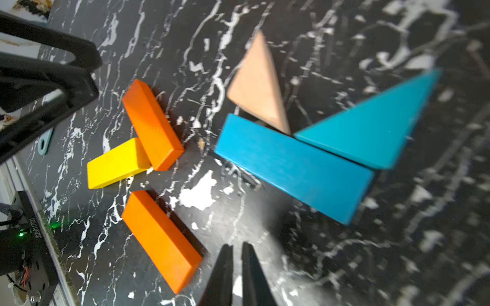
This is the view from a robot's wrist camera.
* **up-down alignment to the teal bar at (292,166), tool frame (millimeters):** up by 37
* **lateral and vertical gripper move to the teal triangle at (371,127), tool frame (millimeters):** right by 57; up by 65
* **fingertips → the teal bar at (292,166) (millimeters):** 54
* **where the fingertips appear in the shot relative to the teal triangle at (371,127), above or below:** below
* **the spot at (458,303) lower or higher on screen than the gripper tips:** lower
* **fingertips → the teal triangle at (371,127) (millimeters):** 87
